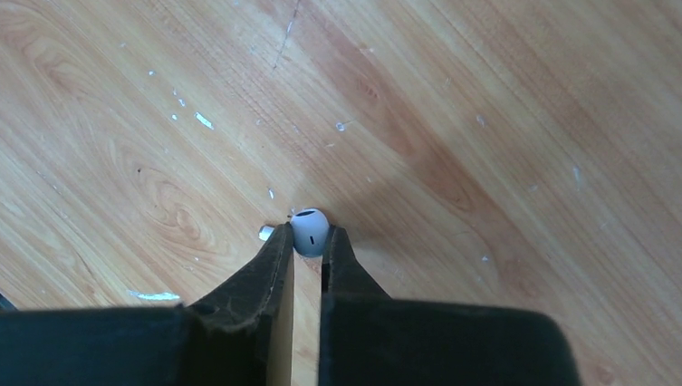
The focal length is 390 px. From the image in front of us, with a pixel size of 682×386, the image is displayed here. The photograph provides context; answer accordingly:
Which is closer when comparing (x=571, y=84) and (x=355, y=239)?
(x=571, y=84)

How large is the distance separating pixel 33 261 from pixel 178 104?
0.15 m

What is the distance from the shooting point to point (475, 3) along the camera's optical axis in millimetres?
109

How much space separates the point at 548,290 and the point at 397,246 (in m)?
0.05

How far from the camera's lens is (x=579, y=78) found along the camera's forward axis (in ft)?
0.36

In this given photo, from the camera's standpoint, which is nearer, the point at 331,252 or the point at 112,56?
the point at 331,252

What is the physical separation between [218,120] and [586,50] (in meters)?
0.12

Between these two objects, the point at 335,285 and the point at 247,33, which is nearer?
the point at 335,285

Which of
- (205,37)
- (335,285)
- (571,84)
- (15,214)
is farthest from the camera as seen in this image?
(15,214)

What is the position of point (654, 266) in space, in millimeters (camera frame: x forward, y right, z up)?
(127, 99, -23)

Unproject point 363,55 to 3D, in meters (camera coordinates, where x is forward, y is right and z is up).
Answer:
(0.122, 0.007, 0.043)

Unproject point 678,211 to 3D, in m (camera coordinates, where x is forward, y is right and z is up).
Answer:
(0.118, 0.099, -0.005)

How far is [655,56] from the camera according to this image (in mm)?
104

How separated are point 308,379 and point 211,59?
0.507ft

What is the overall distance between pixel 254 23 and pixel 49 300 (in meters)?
0.22

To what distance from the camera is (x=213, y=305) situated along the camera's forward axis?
7.4 centimetres

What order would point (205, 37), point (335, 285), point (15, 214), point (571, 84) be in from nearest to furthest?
point (335, 285), point (571, 84), point (205, 37), point (15, 214)

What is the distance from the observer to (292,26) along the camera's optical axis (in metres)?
0.12

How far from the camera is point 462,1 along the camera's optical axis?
10.9 centimetres

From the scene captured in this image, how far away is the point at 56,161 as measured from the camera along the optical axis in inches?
6.97

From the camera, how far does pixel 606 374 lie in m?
0.15

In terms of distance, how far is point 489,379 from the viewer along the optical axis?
0.101ft

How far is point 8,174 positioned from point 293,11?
17.8 cm
